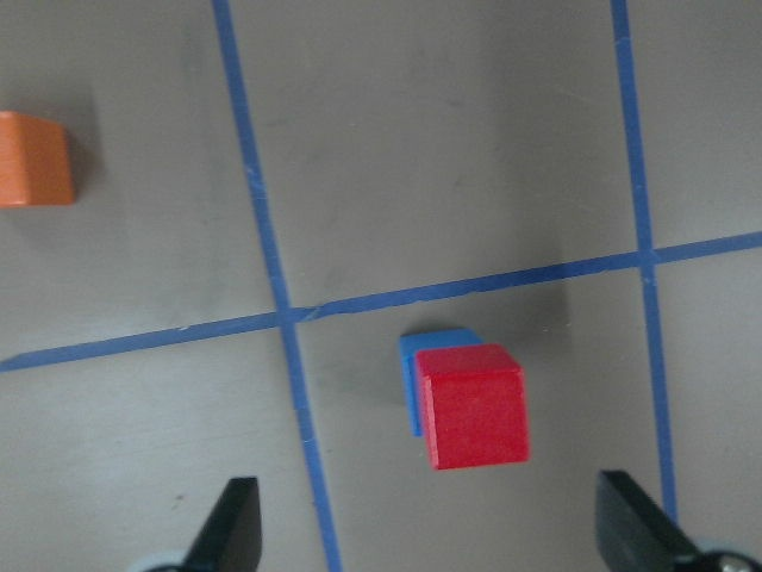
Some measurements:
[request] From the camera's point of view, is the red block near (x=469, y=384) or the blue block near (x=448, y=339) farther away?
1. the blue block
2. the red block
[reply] 1
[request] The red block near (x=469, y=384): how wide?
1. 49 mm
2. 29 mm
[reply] 1
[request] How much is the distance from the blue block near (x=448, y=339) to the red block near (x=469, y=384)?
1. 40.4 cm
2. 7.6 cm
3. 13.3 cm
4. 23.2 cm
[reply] 2
